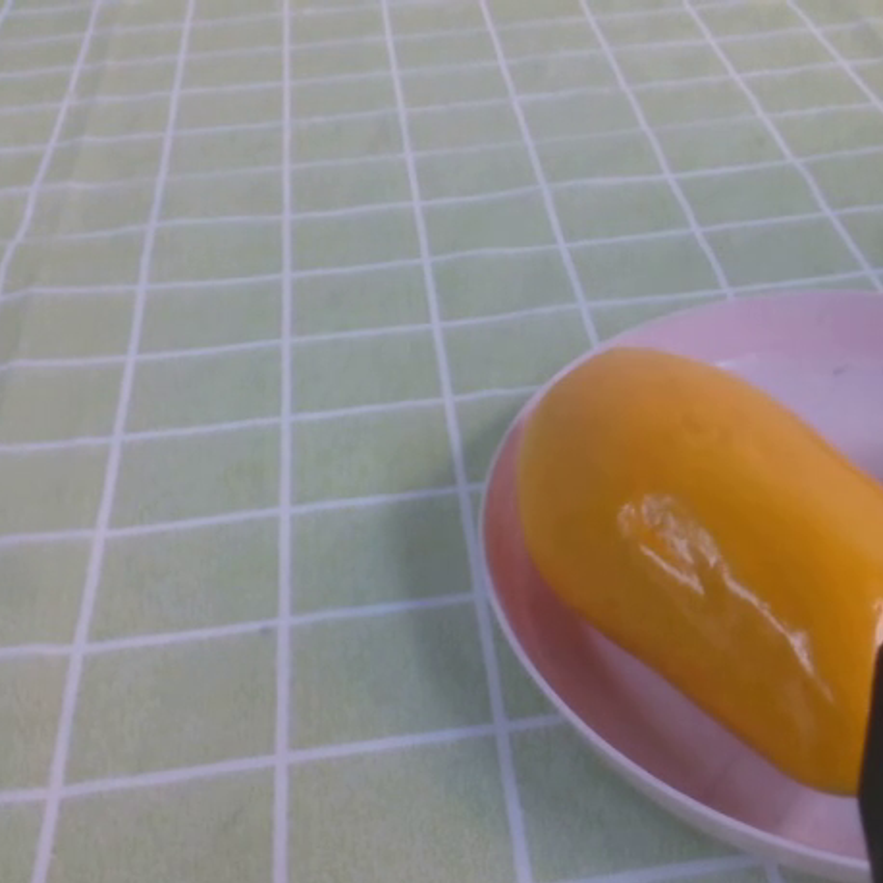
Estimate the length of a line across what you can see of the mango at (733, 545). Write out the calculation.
Actual span ≈ 6.1 cm
Opposite edges: (645, 662), (818, 435)
Span in the image = √((818 - 645)² + (662 - 435)²) = 285 px
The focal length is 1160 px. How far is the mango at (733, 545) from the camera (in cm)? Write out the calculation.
Distance = focal length × actual span / span in the image = 1160 × 6.1 / 285 = 24.8 cm
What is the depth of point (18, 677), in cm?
27.8
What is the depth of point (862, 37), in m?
0.521
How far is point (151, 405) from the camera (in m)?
0.353
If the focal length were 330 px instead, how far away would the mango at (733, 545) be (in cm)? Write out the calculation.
Distance = focal length × actual span / span in the image = 330 × 6.1 / 285 = 7.1 cm
